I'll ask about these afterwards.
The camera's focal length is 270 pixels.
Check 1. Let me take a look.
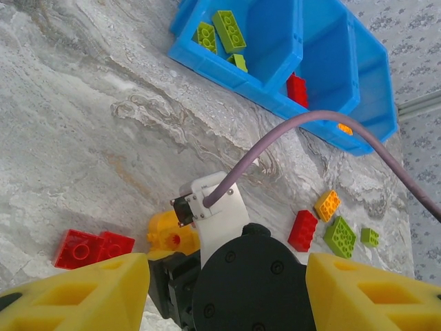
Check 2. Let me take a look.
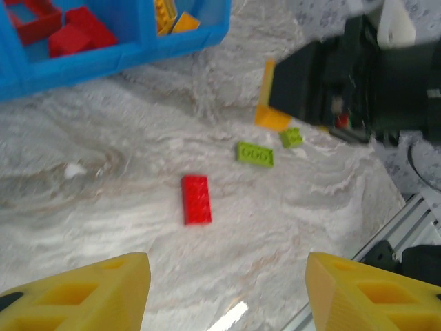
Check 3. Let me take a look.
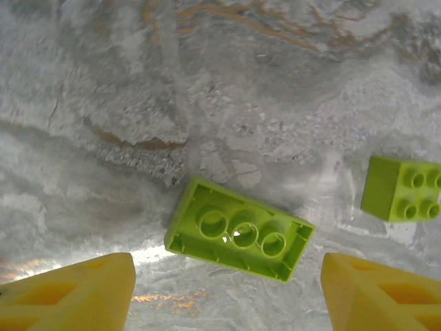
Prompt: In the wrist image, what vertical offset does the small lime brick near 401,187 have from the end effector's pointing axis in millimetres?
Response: 4 up

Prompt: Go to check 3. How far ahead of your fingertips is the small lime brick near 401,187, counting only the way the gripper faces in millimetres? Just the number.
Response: 48

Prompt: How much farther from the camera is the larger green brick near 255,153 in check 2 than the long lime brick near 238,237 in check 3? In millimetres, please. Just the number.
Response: 309

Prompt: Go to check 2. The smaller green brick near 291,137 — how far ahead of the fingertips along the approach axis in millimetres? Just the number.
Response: 376

